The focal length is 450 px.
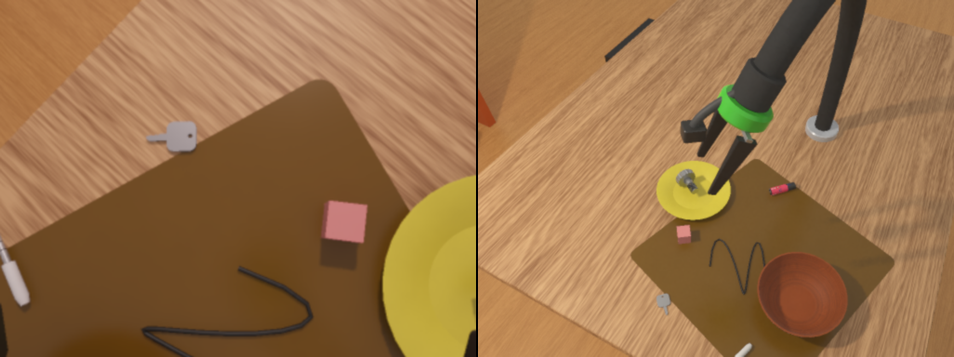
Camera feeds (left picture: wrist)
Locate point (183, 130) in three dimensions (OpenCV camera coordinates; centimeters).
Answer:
(-4.8, -4.2, 38.8)

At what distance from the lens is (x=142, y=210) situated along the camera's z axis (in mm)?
385

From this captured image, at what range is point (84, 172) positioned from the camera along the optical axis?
39.3cm

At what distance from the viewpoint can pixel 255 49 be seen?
0.40m

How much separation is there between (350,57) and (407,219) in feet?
0.48

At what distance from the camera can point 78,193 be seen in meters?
0.39

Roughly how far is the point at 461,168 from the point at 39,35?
46.80 inches

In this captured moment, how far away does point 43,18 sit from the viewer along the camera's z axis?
1.23 metres

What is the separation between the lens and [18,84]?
121.2 centimetres

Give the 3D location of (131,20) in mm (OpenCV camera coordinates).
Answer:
(-98, -143, 409)

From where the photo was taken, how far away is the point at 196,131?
38.8 centimetres

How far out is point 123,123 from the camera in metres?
0.40

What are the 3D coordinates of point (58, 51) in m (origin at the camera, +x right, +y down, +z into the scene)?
(-0.489, -0.346, 1.217)

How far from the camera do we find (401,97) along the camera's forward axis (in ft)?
1.26
